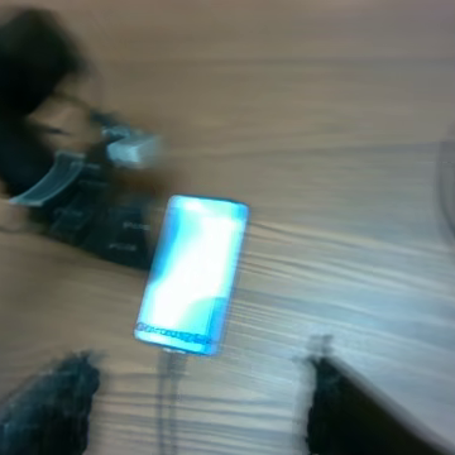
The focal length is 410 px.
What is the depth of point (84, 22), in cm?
61.4
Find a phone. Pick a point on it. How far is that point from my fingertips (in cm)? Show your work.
Where the fingertips would meet: pixel (206, 376), depth ~ 9.5 cm
Phone: pixel (190, 286), depth ~ 41.2 cm
Forward = object depth - fingertip depth = 41.2 - 9.5 = 31.7 cm
Right of the fingertips ~ -1.7 cm
Down from the fingertips ~ 2.6 cm
Distance = sqrt(forward**2 + right**2 + down**2) = sqrt(31.7**2 + (-1.7)**2 + 2.6**2) = 31.9 cm
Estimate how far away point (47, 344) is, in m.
0.44
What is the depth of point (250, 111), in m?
0.48
